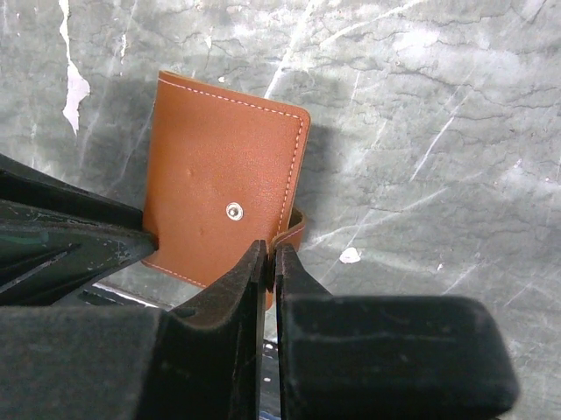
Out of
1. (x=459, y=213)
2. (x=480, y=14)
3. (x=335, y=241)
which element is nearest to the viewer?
(x=480, y=14)

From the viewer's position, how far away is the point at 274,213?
15.4 centimetres

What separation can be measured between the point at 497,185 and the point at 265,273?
10.6cm

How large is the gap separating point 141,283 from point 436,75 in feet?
0.689

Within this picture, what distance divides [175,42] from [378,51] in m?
0.096

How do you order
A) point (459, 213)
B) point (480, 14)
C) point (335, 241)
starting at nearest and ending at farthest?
point (480, 14), point (459, 213), point (335, 241)

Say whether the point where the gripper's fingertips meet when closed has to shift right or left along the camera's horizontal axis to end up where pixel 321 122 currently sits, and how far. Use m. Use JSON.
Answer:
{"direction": "right", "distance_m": 0.019}

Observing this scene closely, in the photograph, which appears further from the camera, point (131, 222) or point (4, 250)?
point (131, 222)

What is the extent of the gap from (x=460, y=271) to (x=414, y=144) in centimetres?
6.6

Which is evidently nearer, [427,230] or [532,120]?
[532,120]

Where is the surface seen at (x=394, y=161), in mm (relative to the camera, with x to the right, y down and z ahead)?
(48, -21, 156)

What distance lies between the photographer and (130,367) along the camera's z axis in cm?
3.0

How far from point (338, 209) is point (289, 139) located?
47 millimetres

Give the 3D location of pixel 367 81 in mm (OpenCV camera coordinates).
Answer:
(35, -54, 148)

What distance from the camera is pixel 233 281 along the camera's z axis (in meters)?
0.099

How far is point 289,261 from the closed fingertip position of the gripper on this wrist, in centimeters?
3.1

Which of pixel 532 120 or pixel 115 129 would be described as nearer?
pixel 532 120

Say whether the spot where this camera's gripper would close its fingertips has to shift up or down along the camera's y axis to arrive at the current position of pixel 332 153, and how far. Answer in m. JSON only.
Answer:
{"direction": "up", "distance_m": 0.042}

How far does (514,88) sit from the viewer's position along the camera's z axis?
0.437 ft

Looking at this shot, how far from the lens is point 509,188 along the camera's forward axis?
14.6 centimetres

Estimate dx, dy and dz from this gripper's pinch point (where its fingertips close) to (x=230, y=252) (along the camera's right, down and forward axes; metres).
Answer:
(-0.025, 0.005, 0.021)

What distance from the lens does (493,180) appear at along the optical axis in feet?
0.481

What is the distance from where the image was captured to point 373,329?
3.2 centimetres

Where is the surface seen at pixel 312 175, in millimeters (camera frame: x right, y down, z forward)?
(12, -16, 169)

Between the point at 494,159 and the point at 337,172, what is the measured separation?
6.7cm

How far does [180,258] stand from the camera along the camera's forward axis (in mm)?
184

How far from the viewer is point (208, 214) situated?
168 millimetres
